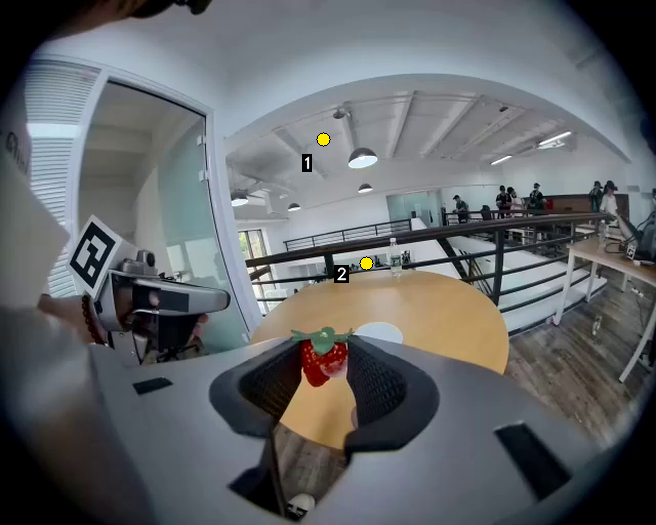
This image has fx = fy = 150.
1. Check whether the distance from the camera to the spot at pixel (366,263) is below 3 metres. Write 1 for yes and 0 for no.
0
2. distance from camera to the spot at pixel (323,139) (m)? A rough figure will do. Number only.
3.8
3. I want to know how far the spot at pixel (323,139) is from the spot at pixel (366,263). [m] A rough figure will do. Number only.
5.0
